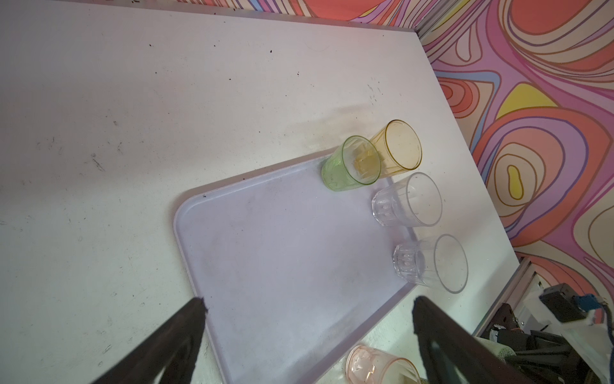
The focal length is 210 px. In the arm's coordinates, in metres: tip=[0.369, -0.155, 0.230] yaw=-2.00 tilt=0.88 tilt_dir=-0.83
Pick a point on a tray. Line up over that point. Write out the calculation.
Tray: pixel (286, 248)
Where the gripper would land: (234, 281)
Offset right in the image ~ 0.069 m
Offset up in the image ~ 0.041 m
Image right, in the arm's axes = (cos(yaw), sin(yaw)) = (cos(-2.00), sin(-2.00)) = (-0.416, -0.909)
Image up, in the arm's axes = (-sin(yaw), cos(yaw)) = (0.909, -0.416)
Move = offset right * image right + offset up * image up = 0.069 * (-0.416, -0.909) + 0.041 * (0.909, -0.416) = (0.009, -0.080) m
New position = tip + move = (0.369, -0.155) + (0.009, -0.080) = (0.378, -0.235) m
Distance to move = sqrt(0.009**2 + (-0.080)**2) = 0.081 m
Lined up to begin with (within 0.02 m)? 0.081 >= 0.02, so no
